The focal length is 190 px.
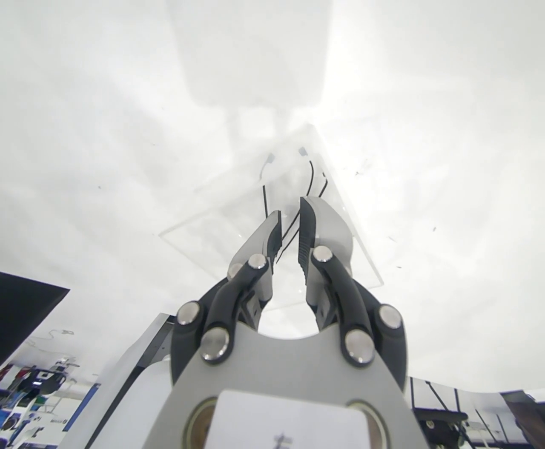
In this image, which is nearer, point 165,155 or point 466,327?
point 165,155

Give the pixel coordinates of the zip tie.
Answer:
[311,169]

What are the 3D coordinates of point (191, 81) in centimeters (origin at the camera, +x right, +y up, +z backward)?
(-4.7, 6.2, -9.1)

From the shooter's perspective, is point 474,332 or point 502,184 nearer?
point 502,184

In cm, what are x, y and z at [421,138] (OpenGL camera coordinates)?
(7.0, 3.8, -10.0)

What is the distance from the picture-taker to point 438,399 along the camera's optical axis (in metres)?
2.144

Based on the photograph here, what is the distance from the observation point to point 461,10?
0.237 feet

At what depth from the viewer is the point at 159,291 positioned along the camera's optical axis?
0.695 ft

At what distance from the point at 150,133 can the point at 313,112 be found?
9.2 cm

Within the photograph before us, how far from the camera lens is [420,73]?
3.33 inches

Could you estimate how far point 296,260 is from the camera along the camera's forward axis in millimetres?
163

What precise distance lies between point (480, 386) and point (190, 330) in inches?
22.56

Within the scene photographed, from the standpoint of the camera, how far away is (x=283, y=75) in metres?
0.088

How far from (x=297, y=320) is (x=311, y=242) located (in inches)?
7.17

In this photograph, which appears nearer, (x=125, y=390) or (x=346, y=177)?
(x=346, y=177)

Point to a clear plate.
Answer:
[203, 225]

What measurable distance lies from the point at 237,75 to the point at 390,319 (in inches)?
4.77

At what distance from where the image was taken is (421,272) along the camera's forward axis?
164 millimetres

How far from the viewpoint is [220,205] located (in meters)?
0.134
